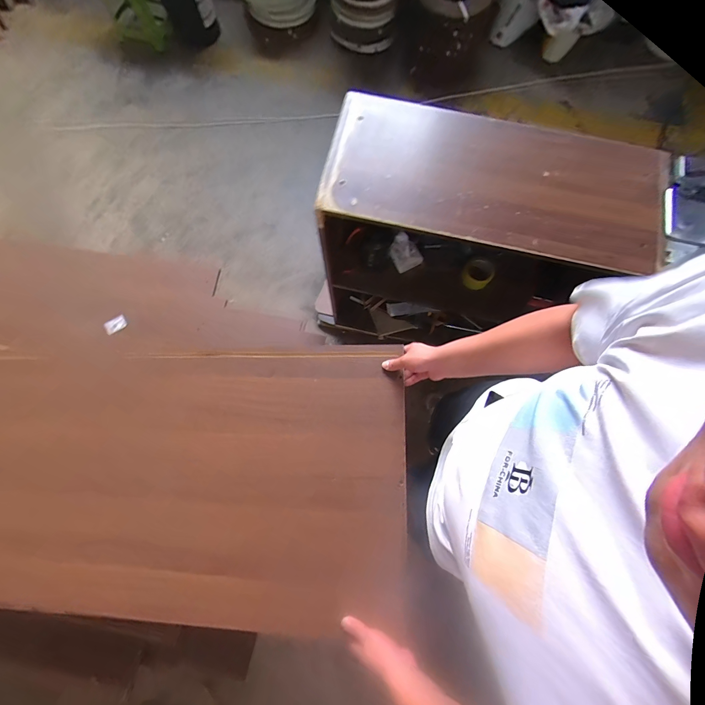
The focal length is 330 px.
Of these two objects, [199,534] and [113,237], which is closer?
[199,534]

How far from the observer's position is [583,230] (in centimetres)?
76.4

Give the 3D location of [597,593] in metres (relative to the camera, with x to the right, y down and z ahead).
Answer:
(0.151, 0.149, 0.201)

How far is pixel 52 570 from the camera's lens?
71.2cm

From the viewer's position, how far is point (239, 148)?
1638 millimetres

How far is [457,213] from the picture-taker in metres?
0.733

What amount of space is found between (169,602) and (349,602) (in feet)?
1.223

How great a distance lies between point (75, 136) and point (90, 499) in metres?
1.859

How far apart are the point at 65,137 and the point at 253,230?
3.309 feet

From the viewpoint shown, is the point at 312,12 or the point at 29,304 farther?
the point at 312,12

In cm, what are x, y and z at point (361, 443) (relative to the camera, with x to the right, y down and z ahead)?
(2.0, 19.8, 70.8)

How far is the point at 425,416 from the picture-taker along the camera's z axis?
141.9 cm

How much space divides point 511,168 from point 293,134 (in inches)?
46.36

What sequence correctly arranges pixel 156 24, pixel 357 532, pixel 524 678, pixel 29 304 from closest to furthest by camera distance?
pixel 524 678, pixel 357 532, pixel 29 304, pixel 156 24

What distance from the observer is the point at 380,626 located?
0.636m

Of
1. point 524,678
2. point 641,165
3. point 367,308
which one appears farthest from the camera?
point 367,308

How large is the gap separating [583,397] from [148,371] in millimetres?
922

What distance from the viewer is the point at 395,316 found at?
147.5 centimetres

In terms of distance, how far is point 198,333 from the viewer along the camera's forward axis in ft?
3.208

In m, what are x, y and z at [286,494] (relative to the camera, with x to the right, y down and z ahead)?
(-0.145, 0.315, 0.723)

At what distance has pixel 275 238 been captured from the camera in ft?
5.708

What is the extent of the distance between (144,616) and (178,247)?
154.5 centimetres
